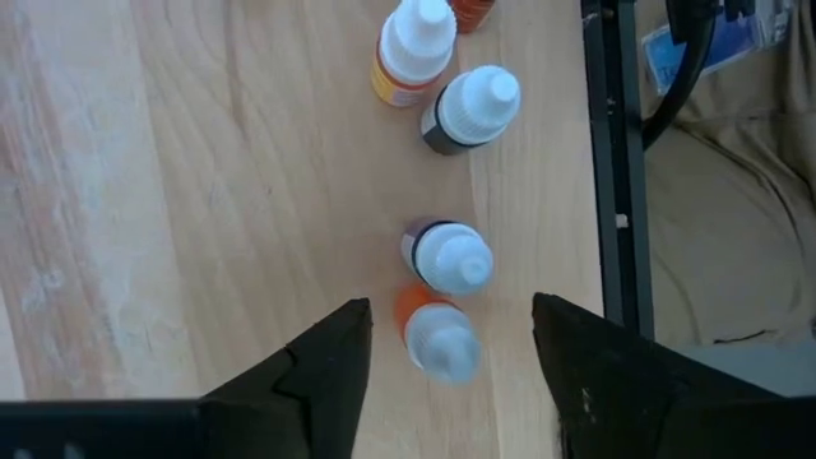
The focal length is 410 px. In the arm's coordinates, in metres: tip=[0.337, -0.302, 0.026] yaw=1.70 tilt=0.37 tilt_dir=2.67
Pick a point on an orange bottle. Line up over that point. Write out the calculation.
Orange bottle: pixel (437, 334)
Spot straight below the gripper: (449, 306)
Gap right in the image: about -0.006 m
Gap up in the image: about -0.003 m
Image right, in the arm's axes = (cos(yaw), sin(yaw)) = (cos(1.70), sin(1.70)) = (-0.129, 0.992)
Image up, in the arm's axes = (-sin(yaw), cos(yaw)) = (-0.992, -0.129)
Move = gap right * image right + gap up * image up = -0.006 * (-0.129, 0.992) + (-0.003) * (-0.992, -0.129) = (0.004, -0.006) m
Target = tip + move = (0.337, -0.302) + (0.004, -0.006) = (0.341, -0.308) m
Length of the move = sqrt(0.004^2 + (-0.006)^2) = 0.007 m
Lined up to begin with (within 0.02 m)? 0.007 < 0.02, so yes
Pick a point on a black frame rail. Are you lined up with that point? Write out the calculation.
Black frame rail: pixel (619, 191)
Spot straight below the gripper: (449, 306)
Gap right in the image: about 0.072 m
Gap up in the image: about 0.033 m
Image right, in the arm's axes = (cos(yaw), sin(yaw)) = (cos(1.70), sin(1.70)) = (-0.129, 0.992)
Image up, in the arm's axes = (-sin(yaw), cos(yaw)) = (-0.992, -0.129)
Move = gap right * image right + gap up * image up = 0.072 * (-0.129, 0.992) + 0.033 * (-0.992, -0.129) = (-0.042, 0.067) m
Target = tip + move = (0.337, -0.302) + (-0.042, 0.067) = (0.295, -0.235) m
Length of the move = sqrt((-0.042)^2 + 0.067^2) = 0.079 m
Lined up (within 0.02 m)? 0.079 >= 0.02, so no
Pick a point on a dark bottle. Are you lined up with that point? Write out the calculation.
Dark bottle: pixel (468, 107)
Spot straight below the gripper: (449, 306)
Gap right in the image: about -0.001 m
Gap up in the image: about 0.049 m
Image right, in the arm's axes = (cos(yaw), sin(yaw)) = (cos(1.70), sin(1.70)) = (-0.129, 0.992)
Image up, in the arm's axes = (-sin(yaw), cos(yaw)) = (-0.992, -0.129)
Move = gap right * image right + gap up * image up = -0.001 * (-0.129, 0.992) + 0.049 * (-0.992, -0.129) = (-0.048, -0.007) m
Target = tip + move = (0.337, -0.302) + (-0.048, -0.007) = (0.289, -0.309) m
Length of the move = sqrt((-0.048)^2 + (-0.007)^2) = 0.049 m
Lined up (within 0.02 m)? 0.049 >= 0.02, so no
